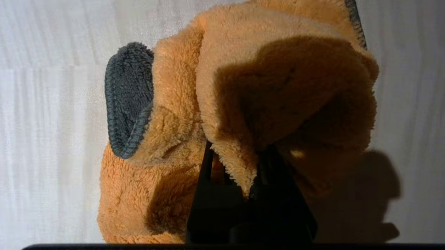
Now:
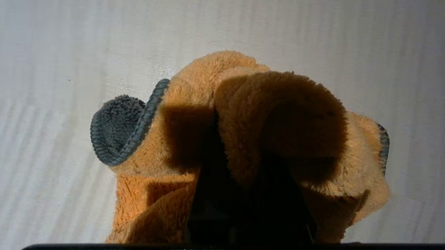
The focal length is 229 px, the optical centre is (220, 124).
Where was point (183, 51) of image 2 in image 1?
out of view
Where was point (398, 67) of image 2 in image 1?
out of view
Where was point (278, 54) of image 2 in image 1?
out of view
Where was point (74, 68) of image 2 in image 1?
out of view
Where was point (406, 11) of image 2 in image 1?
out of view
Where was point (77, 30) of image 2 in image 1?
out of view
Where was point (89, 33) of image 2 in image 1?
out of view
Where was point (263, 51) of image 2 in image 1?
out of view
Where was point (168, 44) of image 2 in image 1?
out of view
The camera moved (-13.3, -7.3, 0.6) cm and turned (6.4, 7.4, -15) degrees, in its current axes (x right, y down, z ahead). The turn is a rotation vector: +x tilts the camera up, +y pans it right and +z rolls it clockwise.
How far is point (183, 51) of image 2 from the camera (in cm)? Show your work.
In image 1: out of view, so can't triangulate
Depth: about 14.1 cm
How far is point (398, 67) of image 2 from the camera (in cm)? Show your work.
In image 1: out of view, so can't triangulate
Depth: about 14.4 cm
